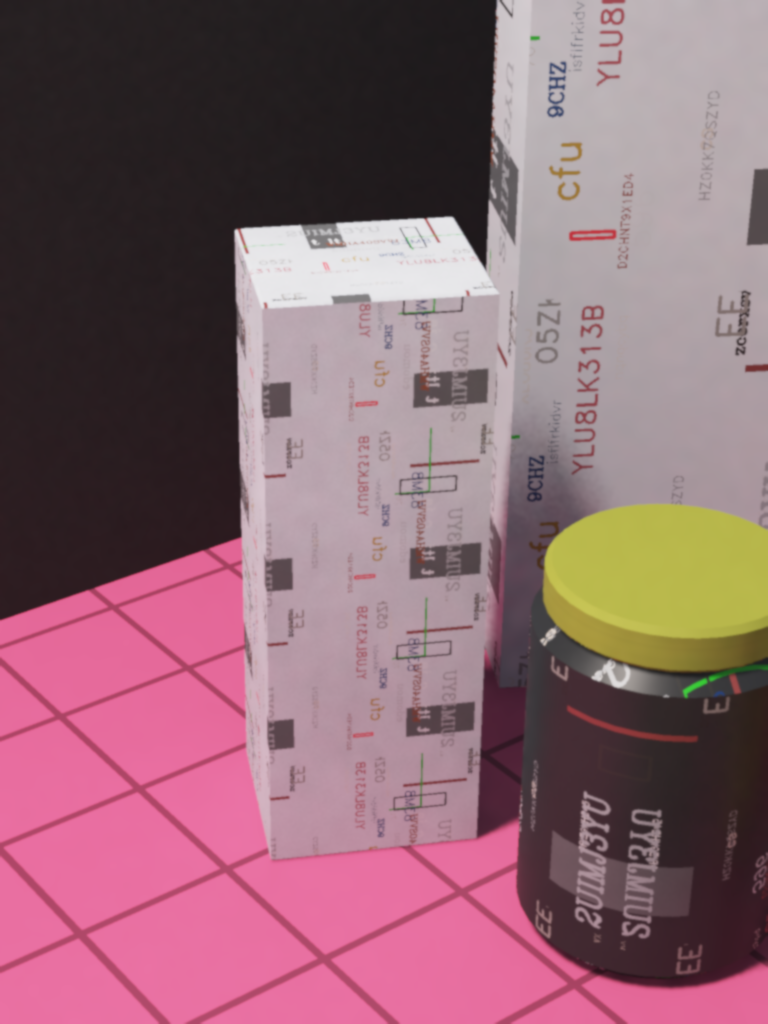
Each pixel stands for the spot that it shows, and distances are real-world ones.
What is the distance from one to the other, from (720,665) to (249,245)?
19.5cm

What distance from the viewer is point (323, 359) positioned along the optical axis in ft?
2.030

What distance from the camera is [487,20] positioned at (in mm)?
871

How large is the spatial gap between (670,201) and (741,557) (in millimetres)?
146

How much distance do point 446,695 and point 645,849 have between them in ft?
0.306

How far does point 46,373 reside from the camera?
0.804 m

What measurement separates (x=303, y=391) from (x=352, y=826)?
0.165 metres

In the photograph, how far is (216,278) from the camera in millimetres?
837

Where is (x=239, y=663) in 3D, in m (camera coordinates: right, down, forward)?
(-0.056, 0.059, 0.813)

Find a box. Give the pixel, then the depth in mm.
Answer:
[364, 528], 649 mm

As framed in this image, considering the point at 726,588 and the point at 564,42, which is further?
the point at 564,42

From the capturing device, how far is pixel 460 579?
0.665m

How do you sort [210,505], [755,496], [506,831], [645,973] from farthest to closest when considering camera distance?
1. [210,505]
2. [755,496]
3. [506,831]
4. [645,973]

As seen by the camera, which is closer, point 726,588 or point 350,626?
point 726,588

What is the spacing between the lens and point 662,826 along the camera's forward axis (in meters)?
0.620

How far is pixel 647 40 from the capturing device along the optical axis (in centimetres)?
68.3

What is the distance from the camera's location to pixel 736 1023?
63.8 cm

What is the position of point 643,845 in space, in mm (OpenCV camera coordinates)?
(78, 100, 624)
